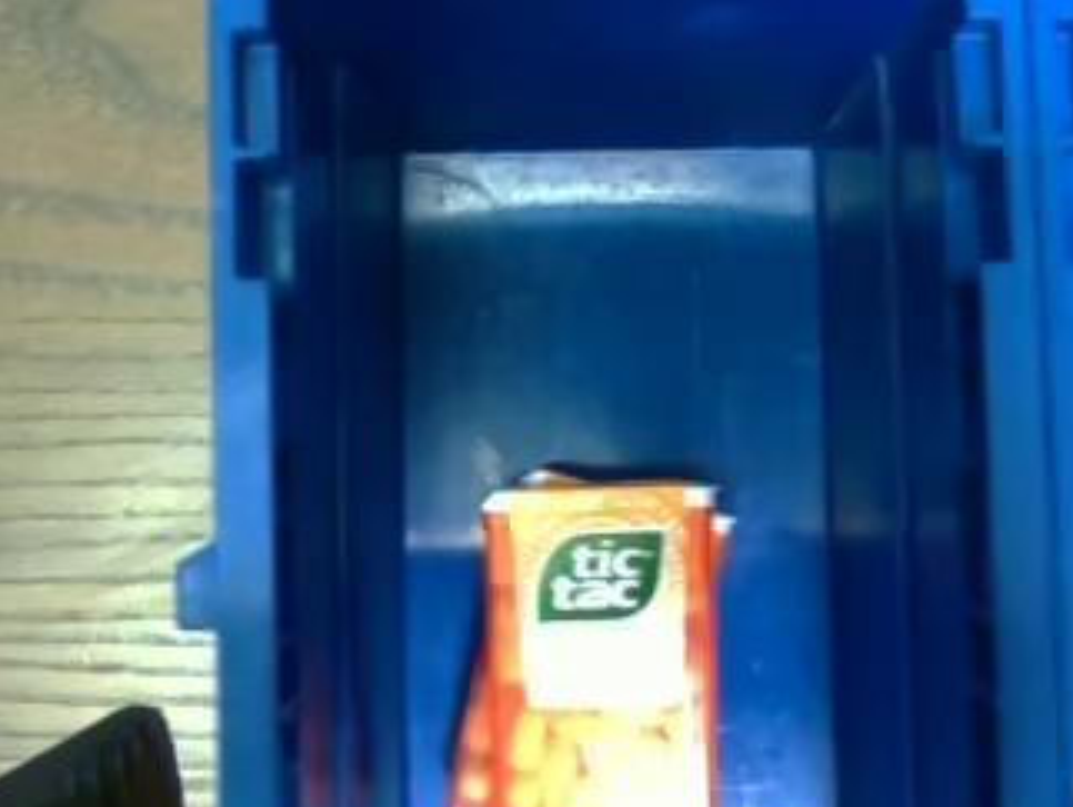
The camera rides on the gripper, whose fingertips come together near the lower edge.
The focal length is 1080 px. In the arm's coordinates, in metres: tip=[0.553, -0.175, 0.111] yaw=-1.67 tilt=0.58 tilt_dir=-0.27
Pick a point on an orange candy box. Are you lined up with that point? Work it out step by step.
Orange candy box: pixel (601, 681)
Where the gripper would land: (587, 674)
Gap right in the picture ≈ 0.001 m
Gap up in the picture ≈ -0.002 m
Picture right, in the arm's axes = (cos(yaw), sin(yaw)) = (cos(-1.67), sin(-1.67)) = (-0.099, -0.995)
Picture up, in the arm's axes = (-sin(yaw), cos(yaw)) = (0.995, -0.099)
Move = gap right × picture right + gap up × picture up = 0.001 × (-0.099, -0.995) + (-0.002) × (0.995, -0.099) = (-0.002, -0.001) m
Target = tip + move = (0.553, -0.175) + (-0.002, -0.001) = (0.551, -0.176) m
Length of the move = √((-0.002)² + (-0.001)²) = 0.002 m
Lined up (within 0.02 m)? 0.002 < 0.02, so yes
